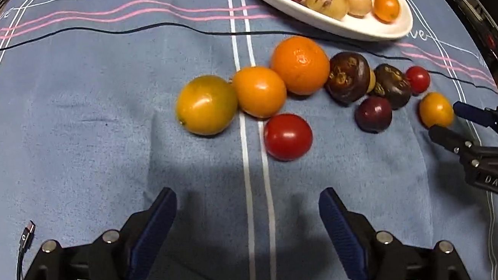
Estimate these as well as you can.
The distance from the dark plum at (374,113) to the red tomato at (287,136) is 8.0cm.
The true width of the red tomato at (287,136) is 3.2cm.
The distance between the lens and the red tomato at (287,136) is 14.3cm.
